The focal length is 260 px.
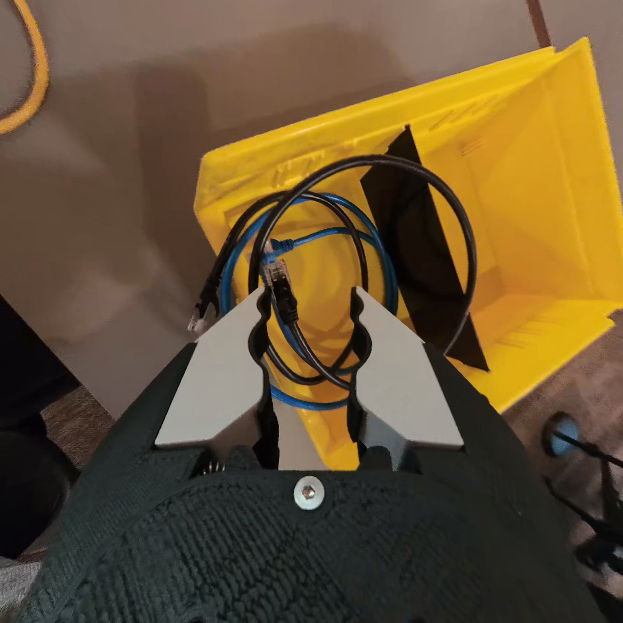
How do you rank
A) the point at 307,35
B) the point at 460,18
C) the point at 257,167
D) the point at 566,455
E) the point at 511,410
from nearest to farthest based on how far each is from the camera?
the point at 257,167 < the point at 307,35 < the point at 460,18 < the point at 511,410 < the point at 566,455

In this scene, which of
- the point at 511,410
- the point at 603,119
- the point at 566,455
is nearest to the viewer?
the point at 603,119

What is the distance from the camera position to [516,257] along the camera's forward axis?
11.12 inches

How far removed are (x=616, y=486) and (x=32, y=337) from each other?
106.06 inches

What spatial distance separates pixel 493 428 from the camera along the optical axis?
0.214 ft

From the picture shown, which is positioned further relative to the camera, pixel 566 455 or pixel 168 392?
pixel 566 455

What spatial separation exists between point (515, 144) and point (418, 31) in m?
0.150

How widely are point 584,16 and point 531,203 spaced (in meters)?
0.304

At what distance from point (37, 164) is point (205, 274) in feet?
0.417

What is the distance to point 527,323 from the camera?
0.250 meters

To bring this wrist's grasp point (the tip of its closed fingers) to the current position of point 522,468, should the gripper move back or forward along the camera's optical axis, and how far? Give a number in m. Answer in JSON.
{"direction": "back", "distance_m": 0.096}

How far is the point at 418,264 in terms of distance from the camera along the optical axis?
22.7 cm

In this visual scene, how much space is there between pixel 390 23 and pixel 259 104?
6.26 inches

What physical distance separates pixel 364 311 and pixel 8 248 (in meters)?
0.239

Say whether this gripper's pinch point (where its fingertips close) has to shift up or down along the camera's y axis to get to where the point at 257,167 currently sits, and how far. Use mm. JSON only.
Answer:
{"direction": "up", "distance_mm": 64}

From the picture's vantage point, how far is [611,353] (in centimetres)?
147.5

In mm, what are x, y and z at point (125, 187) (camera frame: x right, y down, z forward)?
(-138, -92, 194)

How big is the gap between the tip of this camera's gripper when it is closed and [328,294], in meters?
0.095

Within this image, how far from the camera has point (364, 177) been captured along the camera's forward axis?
0.236m

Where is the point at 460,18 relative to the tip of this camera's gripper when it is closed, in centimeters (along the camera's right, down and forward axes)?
(15.6, -29.2, 11.9)

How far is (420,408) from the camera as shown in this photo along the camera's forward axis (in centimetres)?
7.1

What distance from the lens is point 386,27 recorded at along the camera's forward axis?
24.9cm

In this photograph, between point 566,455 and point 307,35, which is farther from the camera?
point 566,455

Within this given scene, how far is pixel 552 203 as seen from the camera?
23.6 cm

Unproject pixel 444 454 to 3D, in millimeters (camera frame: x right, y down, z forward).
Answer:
(31, 33, 60)

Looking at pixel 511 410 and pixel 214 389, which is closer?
pixel 214 389

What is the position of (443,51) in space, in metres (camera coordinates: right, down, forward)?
(0.136, -0.268, 0.269)
